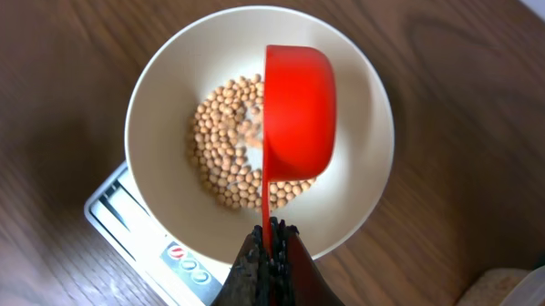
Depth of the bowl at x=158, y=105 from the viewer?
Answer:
Around 201 mm.
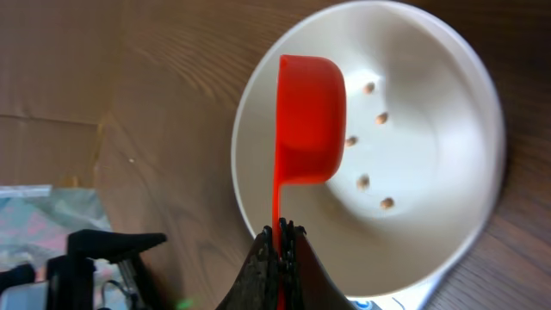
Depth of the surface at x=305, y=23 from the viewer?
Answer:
Around 178 mm.
